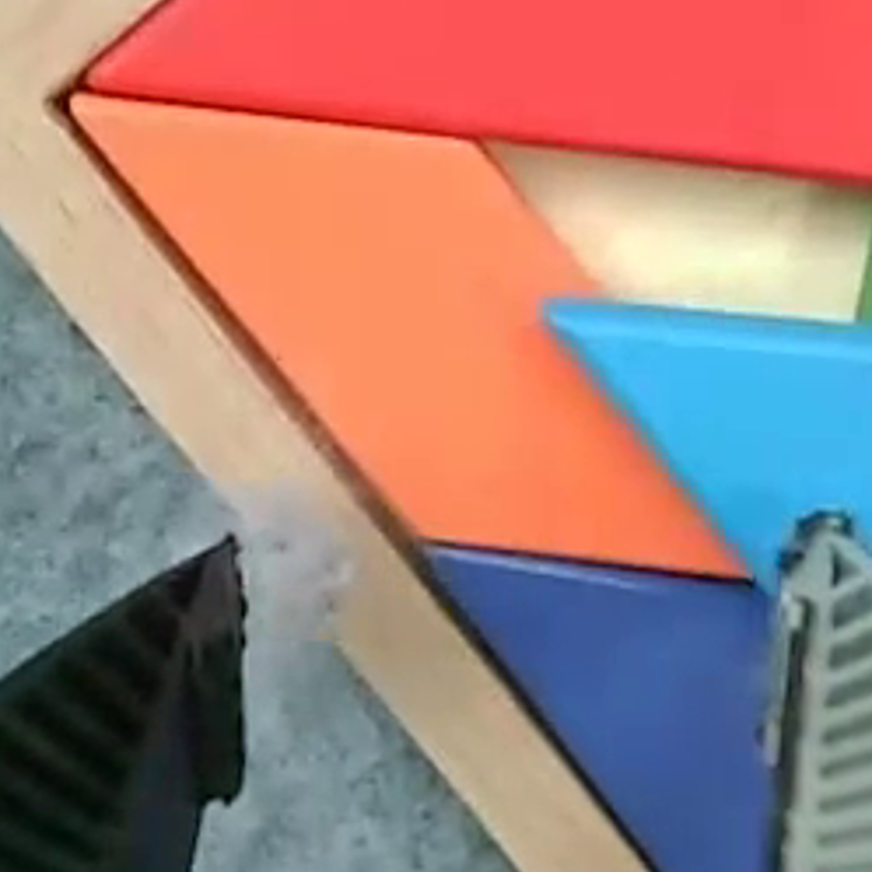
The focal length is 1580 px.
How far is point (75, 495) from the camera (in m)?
0.153
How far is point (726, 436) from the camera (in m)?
0.131
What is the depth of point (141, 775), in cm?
10.5
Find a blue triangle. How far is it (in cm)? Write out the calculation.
Location: (779, 421)
Edges: (742, 556), (767, 319)
Apparent size = √((767 - 742)² + (556 - 319)²) = 238 px
Real size ≈ 2.0 cm
Distance = focal length × real size / apparent size = 1580 × 2.0 / 238 = 13.3 cm
